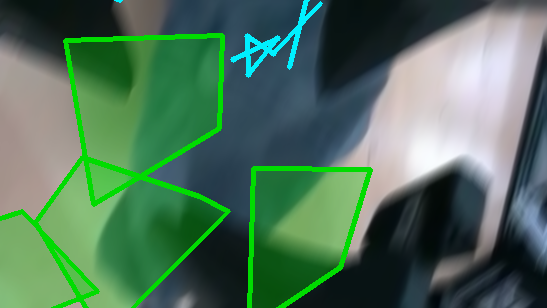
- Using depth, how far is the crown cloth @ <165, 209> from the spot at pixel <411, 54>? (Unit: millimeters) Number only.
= 262
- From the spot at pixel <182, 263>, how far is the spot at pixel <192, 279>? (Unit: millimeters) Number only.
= 6
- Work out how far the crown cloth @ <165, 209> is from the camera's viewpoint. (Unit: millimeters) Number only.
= 125
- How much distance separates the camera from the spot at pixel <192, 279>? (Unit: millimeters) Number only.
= 117
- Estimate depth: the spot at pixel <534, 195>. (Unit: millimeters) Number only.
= 541
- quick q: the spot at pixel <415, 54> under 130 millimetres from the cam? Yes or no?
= No.
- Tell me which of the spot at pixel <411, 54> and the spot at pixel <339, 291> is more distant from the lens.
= spot at pixel <411, 54>
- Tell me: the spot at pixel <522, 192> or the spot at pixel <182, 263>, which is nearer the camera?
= spot at pixel <182, 263>
